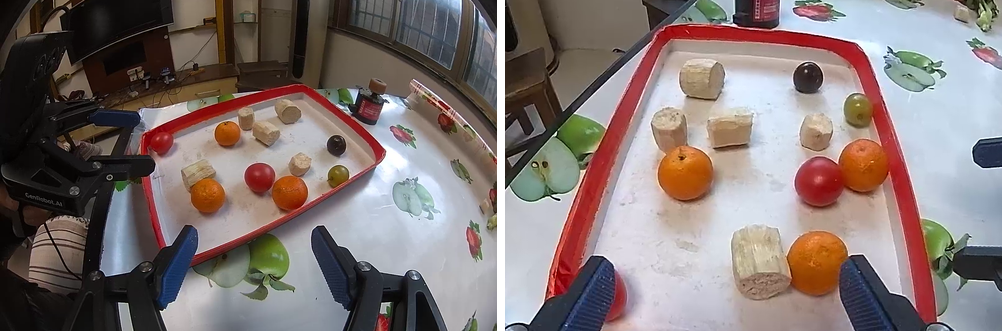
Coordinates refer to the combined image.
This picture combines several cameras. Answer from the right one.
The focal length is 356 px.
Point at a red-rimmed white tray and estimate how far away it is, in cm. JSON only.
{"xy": [894, 157], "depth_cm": 23.5}
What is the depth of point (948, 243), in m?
0.209
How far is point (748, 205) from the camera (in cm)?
23.5
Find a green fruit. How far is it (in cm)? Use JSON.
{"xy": [857, 109], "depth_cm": 27.7}
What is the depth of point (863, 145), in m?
0.232
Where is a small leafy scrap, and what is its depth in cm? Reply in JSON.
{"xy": [974, 4], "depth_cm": 50.8}
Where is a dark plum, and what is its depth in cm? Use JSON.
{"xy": [808, 76], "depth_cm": 30.4}
